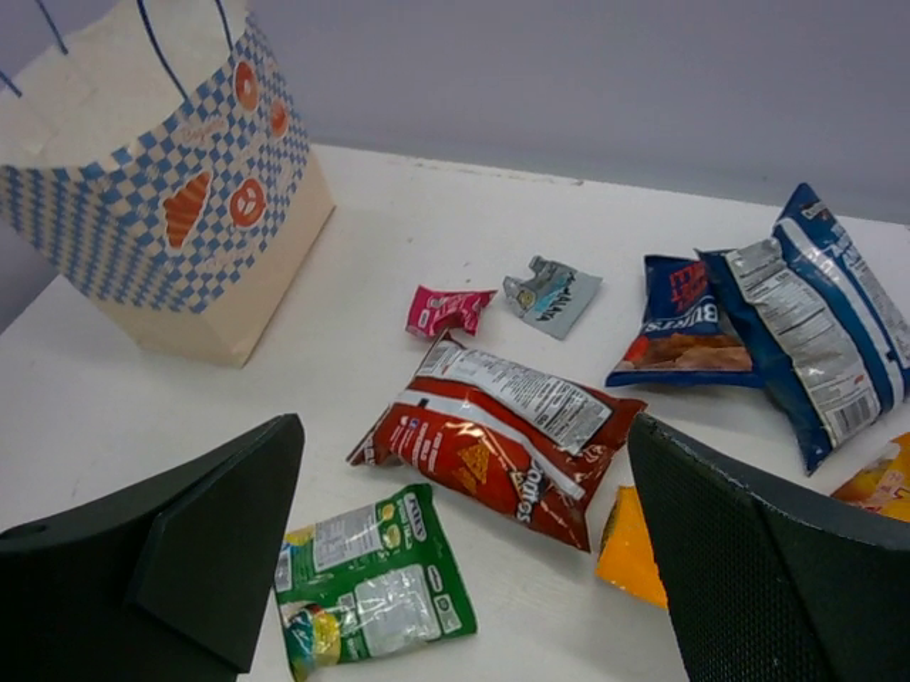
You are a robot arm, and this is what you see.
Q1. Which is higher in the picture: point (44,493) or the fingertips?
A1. In the picture, the fingertips appear higher than point (44,493).

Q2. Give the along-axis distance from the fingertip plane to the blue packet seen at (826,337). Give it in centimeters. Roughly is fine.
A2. 22 cm ahead.

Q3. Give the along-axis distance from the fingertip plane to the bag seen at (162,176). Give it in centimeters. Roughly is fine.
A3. 32 cm ahead.

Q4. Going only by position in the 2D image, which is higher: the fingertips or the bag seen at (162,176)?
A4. In the 2D image, the bag seen at (162,176) appears higher than the fingertips.

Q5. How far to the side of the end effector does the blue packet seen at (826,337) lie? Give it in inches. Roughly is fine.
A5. Estimate: 12 in right.

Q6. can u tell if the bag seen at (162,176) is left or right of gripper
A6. Left, no doubt.

